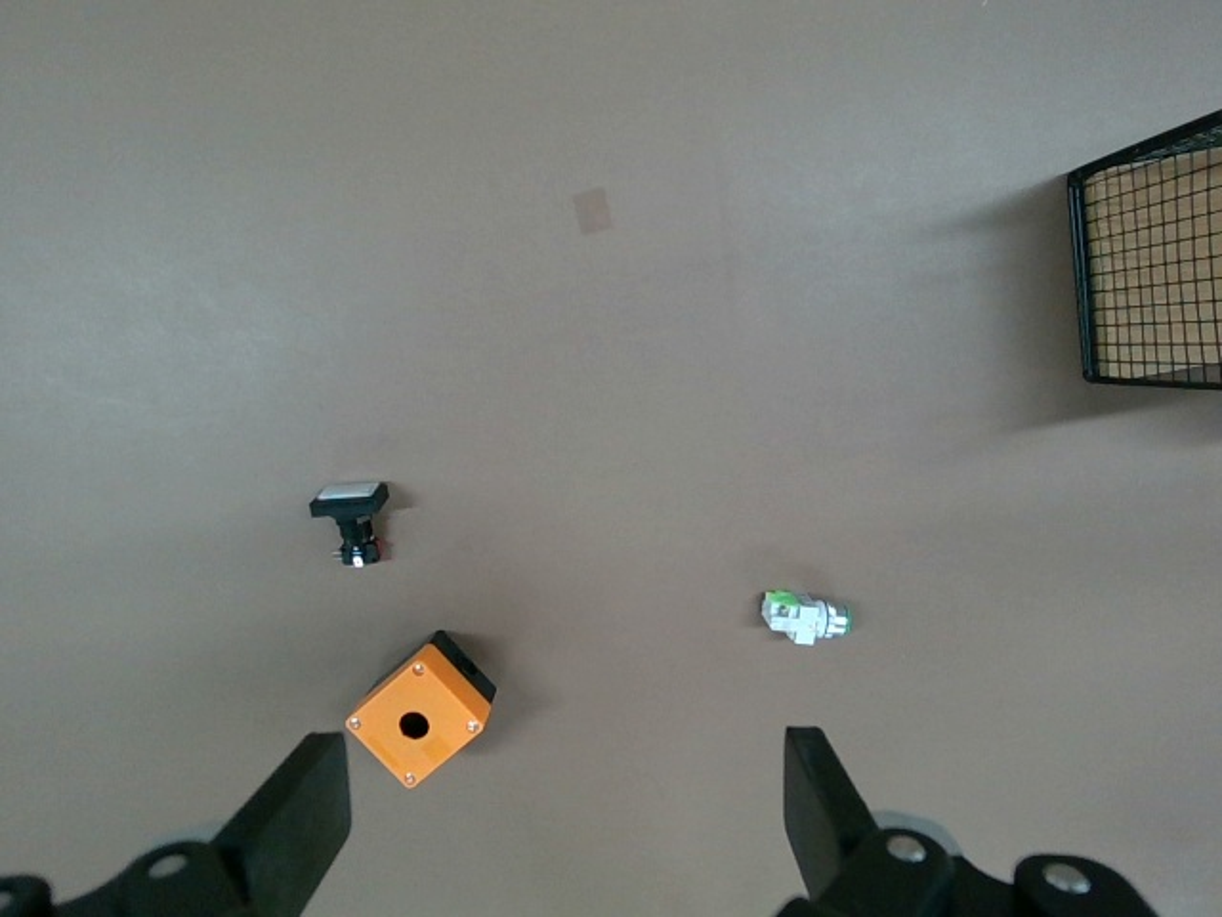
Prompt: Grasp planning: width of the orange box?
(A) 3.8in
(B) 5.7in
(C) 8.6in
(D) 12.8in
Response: (A) 3.8in

